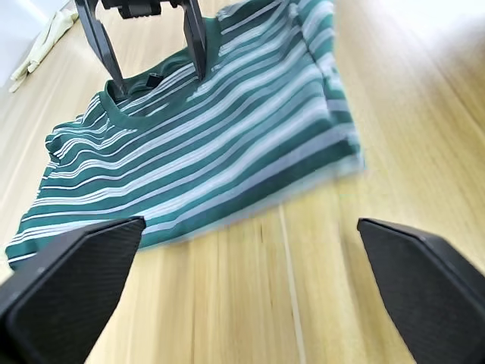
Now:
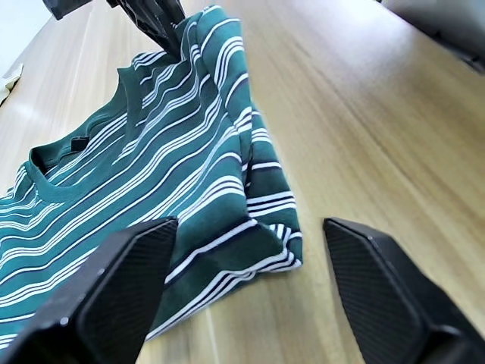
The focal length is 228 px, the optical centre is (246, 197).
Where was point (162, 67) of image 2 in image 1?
[251, 12]
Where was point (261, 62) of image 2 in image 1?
[353, 19]
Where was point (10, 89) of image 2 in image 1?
[74, 21]
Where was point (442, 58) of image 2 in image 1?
out of view
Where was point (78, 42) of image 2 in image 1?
out of view
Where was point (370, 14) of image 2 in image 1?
out of view
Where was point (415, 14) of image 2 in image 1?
out of view
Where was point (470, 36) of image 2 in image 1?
out of view
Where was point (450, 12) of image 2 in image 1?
out of view
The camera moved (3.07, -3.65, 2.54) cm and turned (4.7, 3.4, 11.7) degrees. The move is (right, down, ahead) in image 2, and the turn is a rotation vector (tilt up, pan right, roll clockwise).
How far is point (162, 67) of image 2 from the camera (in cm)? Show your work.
In image 1: (251, 12)
Lens distortion: small
Corrected for the turn = (251, 12) rotated by (-4.7, -3.4, -11.7) degrees = (204, 44)
Shift in x = 204 - 162 = 42 px
Pixels from centre = 204 - 246 = -42 px
Depth = (focal length * move right - pixels from centre * move ahead) / shift = (228 * 3.07 - (-42) * 2.54) / 42 = (699.96 - (-106.68)) / 42 = 806.64 / 42 = 19.2 cm
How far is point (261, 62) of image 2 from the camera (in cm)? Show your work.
In image 1: (353, 19)
Lens distortion: small
Corrected for the turn = (353, 19) rotated by (-4.7, -3.4, -11.7) degrees = (298, 36)
Shift in x = 298 - 261 = 37 px
Pixels from centre = 298 - 246 = 52 px
Depth = (focal length * move right - pixels from centre * move ahead) / shift = (228 * 3.07 - 52 * 2.54) / 37 = (699.96 - 132.08) / 37 = 567.88 / 37 = 15.3 cm
